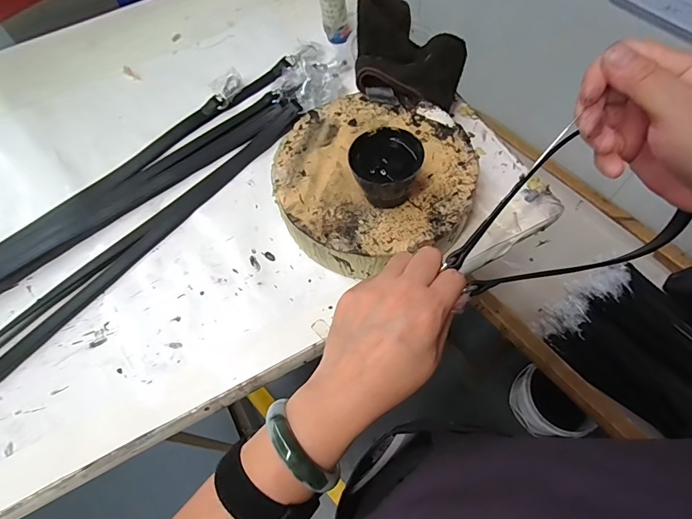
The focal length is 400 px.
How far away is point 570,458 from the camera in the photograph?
0.200 meters

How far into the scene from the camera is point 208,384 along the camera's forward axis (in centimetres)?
37.0

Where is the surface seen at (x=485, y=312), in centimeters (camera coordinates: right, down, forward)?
(29.5, 11.3, 83.0)

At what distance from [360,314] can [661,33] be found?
29.86 inches

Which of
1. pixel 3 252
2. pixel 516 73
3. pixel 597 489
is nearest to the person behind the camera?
pixel 597 489

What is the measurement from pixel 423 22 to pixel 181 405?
1048mm

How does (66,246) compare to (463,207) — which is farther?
(66,246)

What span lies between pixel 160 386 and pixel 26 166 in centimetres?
33.9

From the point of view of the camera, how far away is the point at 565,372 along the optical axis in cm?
73.6

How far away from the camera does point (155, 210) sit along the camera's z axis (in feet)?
1.527

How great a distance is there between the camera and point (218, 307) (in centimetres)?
40.4

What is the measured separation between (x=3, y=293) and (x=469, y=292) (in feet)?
1.505

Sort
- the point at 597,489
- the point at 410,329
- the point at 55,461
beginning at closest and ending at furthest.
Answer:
the point at 597,489 → the point at 410,329 → the point at 55,461

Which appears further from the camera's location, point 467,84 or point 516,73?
point 467,84

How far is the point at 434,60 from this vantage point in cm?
44.8

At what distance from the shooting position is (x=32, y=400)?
0.376m

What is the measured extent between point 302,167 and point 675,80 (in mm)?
292

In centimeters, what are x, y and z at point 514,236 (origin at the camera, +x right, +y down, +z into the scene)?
(17.7, -2.3, 41.8)

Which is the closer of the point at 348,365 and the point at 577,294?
the point at 348,365

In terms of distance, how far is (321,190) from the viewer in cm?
39.6

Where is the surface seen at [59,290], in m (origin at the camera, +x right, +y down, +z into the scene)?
(-0.293, 0.033, 0.426)

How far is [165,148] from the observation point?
507 mm

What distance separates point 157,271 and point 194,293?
50 millimetres
